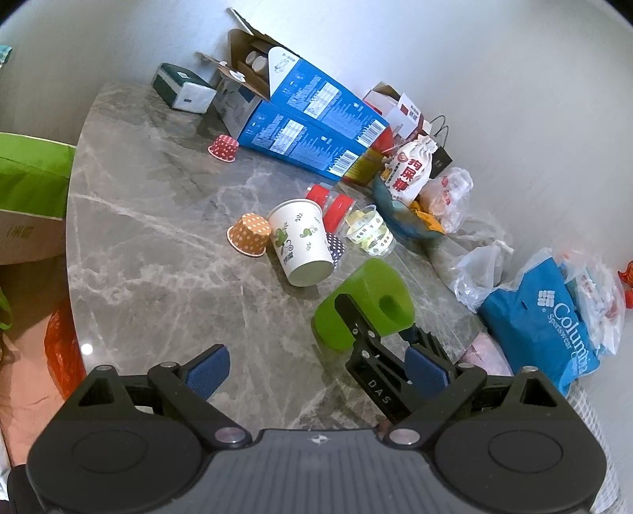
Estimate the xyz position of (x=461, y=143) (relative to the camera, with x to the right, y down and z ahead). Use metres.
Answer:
(0.599, -0.567, 1.017)

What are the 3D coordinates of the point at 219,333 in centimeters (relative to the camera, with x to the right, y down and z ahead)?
(-7.9, 4.3, 23.1)

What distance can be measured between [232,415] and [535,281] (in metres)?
0.84

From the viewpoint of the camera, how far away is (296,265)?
0.992 ft

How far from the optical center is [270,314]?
11.12 inches

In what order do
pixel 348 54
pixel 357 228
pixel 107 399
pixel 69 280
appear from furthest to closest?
pixel 348 54 > pixel 357 228 > pixel 69 280 > pixel 107 399

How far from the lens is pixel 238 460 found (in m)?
0.05

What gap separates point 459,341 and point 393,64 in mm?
885

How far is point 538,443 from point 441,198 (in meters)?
0.75

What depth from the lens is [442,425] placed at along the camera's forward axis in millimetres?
62

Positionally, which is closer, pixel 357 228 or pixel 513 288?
pixel 357 228

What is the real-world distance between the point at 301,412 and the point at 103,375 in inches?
7.08

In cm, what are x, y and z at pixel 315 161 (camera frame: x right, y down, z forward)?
(-0.2, -27.2, 63.8)

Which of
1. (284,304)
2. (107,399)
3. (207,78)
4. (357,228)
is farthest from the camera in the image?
(207,78)

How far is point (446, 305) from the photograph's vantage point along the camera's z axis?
0.62m

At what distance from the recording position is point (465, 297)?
0.69m

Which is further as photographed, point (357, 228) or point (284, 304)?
point (357, 228)

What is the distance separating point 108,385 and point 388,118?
0.96 m

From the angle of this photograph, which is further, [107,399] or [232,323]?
[232,323]

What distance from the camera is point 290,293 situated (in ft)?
1.06

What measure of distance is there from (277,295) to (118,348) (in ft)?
0.57

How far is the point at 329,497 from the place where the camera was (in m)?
0.04

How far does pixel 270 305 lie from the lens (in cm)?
29.1
